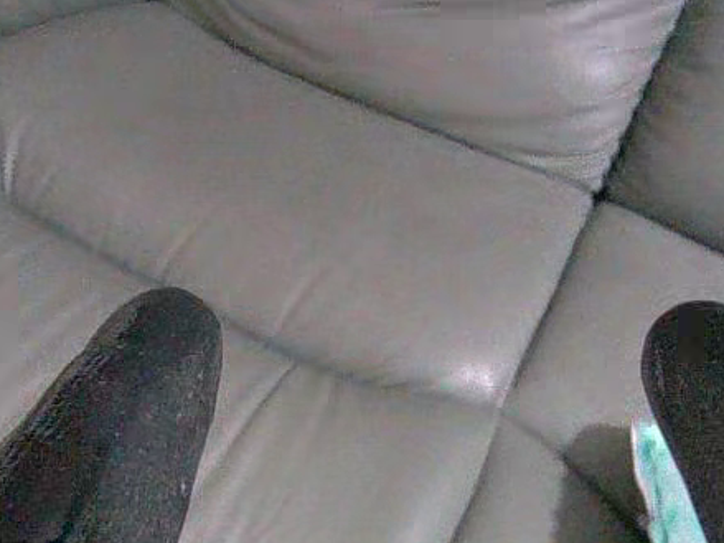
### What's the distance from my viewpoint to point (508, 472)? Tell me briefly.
Around 0.43 m.

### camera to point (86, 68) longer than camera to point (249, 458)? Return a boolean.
true

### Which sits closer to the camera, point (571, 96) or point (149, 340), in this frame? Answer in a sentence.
Point (149, 340) is closest.

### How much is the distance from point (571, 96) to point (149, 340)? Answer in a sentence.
They're about 0.63 m apart.

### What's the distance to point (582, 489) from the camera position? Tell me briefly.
Looks like 0.43 m.

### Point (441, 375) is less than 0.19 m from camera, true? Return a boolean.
false

